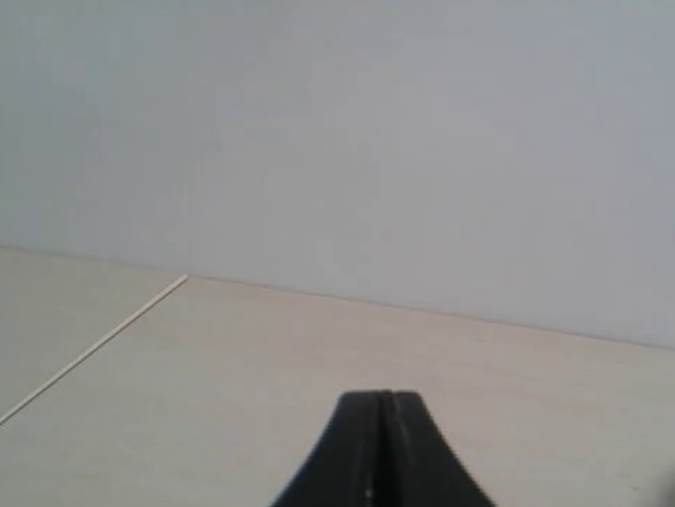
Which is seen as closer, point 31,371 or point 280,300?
point 31,371

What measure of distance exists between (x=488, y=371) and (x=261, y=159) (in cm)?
29.7

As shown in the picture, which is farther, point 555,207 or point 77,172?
point 77,172

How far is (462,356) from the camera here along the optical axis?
0.626m

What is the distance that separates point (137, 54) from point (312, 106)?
0.174 meters

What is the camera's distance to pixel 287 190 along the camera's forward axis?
694 millimetres

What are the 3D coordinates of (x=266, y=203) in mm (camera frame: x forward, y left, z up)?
(707, 71, 51)

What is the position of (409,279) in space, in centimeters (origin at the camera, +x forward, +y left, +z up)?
(69.7, -7.3, -2.6)

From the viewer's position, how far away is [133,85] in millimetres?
692

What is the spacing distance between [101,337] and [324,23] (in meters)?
0.339

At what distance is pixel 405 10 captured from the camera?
59.3 centimetres

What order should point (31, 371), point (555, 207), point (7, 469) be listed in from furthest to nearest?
point (555, 207)
point (31, 371)
point (7, 469)

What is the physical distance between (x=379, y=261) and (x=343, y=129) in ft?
0.450

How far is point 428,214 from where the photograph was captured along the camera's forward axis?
664 mm

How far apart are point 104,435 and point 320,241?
0.290 m

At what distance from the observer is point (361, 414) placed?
0.343 ft

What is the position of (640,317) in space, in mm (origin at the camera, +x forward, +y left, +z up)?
(649, -288, -61)

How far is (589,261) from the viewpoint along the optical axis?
2.100 feet

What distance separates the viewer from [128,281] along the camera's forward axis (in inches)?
29.40

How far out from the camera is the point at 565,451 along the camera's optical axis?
500mm

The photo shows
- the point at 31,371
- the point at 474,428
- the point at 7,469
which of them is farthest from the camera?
the point at 31,371

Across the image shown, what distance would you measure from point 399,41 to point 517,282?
0.252m

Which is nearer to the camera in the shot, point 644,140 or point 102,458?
point 102,458
